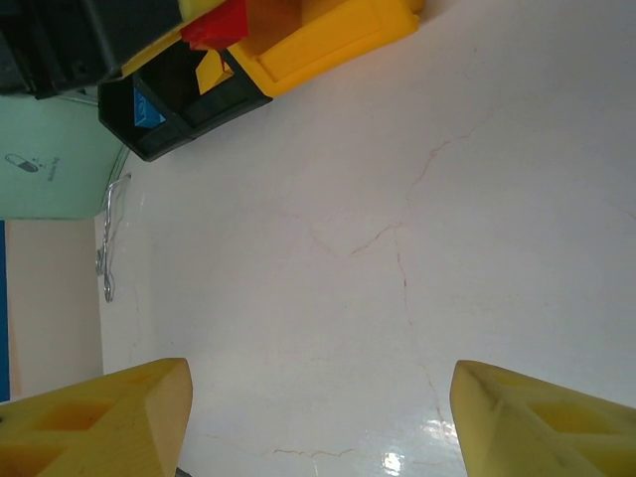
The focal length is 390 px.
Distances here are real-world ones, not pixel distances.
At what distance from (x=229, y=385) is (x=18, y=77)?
31.3 cm

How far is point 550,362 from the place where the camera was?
0.175 m

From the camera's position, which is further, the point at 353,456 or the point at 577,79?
the point at 353,456

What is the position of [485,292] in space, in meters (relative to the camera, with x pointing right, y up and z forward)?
(0.085, -0.027, 0.196)

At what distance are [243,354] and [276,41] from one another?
0.262m

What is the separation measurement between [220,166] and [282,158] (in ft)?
0.331

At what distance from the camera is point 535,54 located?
0.584ft

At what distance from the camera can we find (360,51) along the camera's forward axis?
0.714 feet

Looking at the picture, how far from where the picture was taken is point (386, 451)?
242 millimetres

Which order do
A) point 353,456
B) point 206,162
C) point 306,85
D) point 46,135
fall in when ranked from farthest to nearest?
point 46,135 > point 206,162 > point 306,85 > point 353,456

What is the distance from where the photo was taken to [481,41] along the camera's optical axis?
19.6cm

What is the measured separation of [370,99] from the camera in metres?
0.249

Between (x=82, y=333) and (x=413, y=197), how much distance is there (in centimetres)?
74.1

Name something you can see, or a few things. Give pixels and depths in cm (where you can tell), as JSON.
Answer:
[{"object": "blue brick", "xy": [147, 108]}, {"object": "desk", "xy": [417, 220], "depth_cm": 22.4}]

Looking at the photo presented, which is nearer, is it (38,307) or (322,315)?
(322,315)

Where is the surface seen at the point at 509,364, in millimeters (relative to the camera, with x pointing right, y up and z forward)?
(94, -61, 188)

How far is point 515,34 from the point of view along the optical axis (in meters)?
0.184

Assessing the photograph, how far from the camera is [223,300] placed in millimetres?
385
